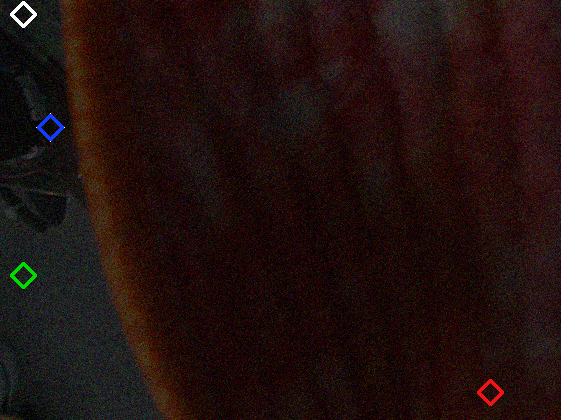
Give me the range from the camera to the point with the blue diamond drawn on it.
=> 46.6 cm
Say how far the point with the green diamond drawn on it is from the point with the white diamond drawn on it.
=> 24.7 cm
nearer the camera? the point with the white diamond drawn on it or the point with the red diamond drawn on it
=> The point with the red diamond drawn on it
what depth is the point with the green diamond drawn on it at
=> 61.6 cm
